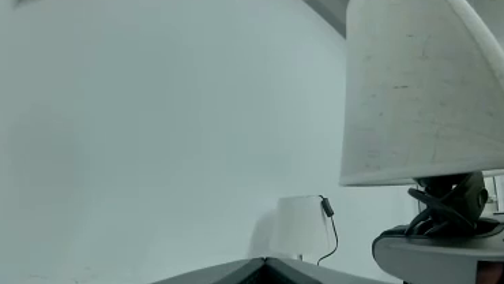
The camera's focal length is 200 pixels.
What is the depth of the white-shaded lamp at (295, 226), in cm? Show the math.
Real span ~ 17.0 cm
Edges: (274, 228), (328, 225)
Apparent span = sqrt((328 - 274)**2 + (228 - 225)**2) = 54 px
Depth = focal length * real span / apparent span = 200 * 17.0 / 54 = 63.0 cm
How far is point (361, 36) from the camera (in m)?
0.13
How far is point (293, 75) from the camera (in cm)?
102.3
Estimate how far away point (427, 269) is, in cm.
10.8
